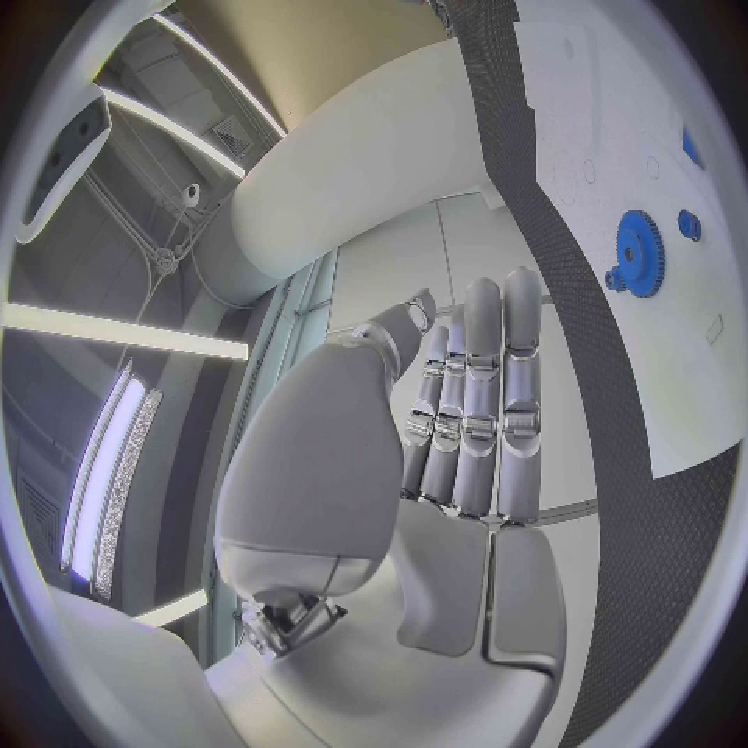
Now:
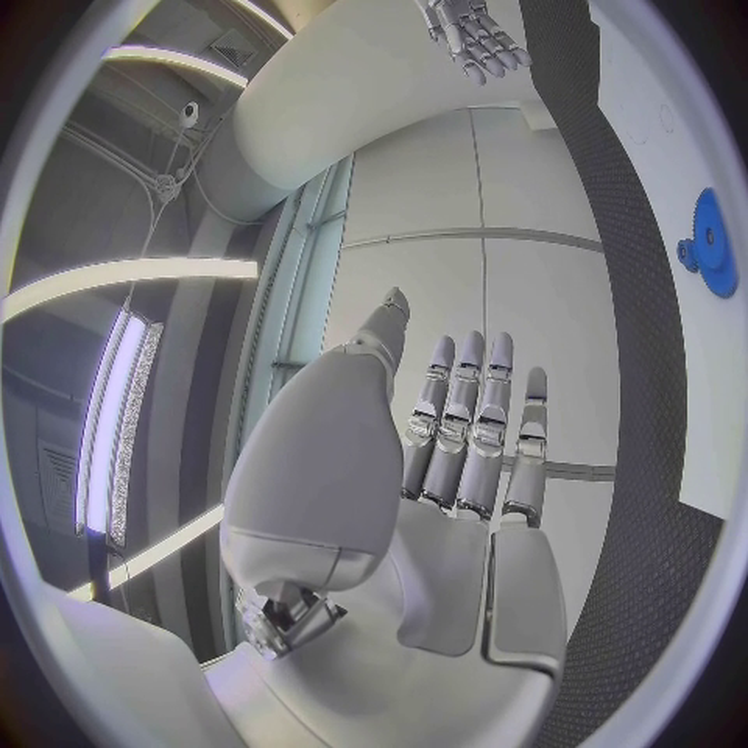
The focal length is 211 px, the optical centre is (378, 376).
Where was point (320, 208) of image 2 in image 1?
[307, 296]
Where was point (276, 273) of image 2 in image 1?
[264, 356]
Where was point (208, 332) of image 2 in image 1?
[195, 409]
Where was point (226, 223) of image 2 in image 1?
[218, 305]
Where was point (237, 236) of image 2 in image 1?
[228, 318]
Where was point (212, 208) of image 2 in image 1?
[206, 288]
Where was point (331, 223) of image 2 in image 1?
[317, 311]
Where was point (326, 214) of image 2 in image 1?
[312, 302]
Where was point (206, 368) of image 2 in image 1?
[192, 445]
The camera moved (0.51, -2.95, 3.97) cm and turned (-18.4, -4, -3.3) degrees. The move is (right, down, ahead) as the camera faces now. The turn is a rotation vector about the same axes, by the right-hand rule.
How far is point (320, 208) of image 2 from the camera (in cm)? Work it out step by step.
In image 1: (307, 296)
Lens distortion: too large to triangulate
Estimated depth ≈ 175.6 cm
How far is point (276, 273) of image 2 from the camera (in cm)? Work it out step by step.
In image 1: (264, 356)
Lens distortion: too large to triangulate
Estimated depth ≈ 167.2 cm
